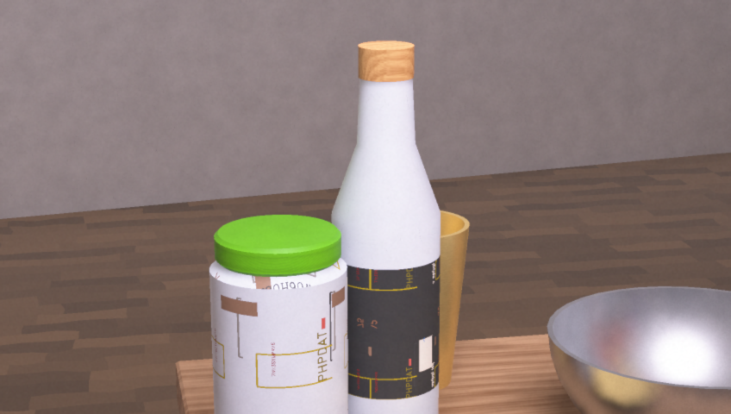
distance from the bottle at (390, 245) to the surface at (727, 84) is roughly 12.2 feet
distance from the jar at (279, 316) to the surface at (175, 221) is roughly 9.8 feet
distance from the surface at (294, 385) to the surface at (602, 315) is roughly 0.8 feet
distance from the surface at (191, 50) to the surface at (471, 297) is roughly 3.6 feet
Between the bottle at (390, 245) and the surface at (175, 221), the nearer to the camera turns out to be the bottle at (390, 245).
